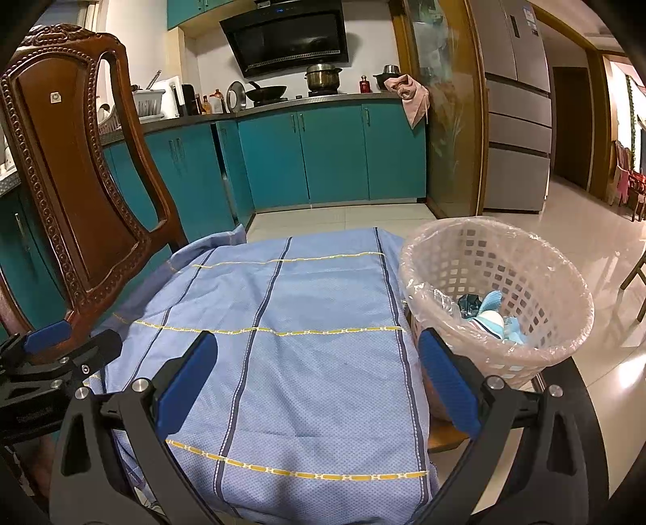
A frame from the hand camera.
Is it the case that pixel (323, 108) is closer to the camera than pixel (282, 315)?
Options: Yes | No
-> No
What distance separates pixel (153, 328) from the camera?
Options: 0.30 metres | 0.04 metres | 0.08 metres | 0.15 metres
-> 0.30 metres
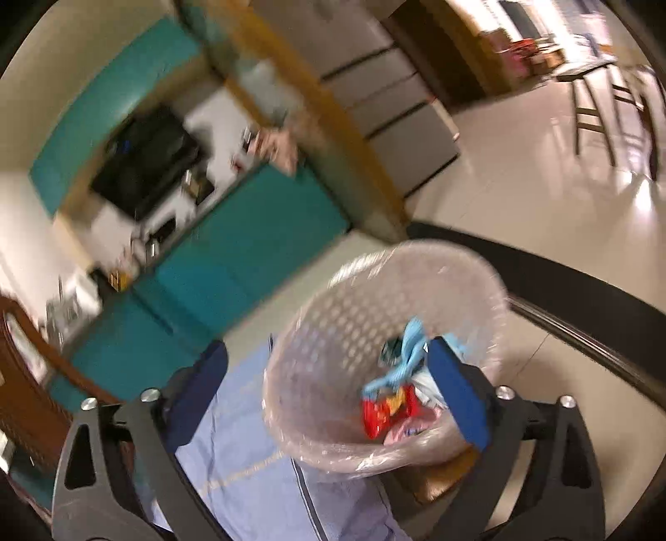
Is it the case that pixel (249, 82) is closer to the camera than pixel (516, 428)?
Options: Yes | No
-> No
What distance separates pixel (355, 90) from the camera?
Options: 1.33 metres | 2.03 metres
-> 1.33 metres
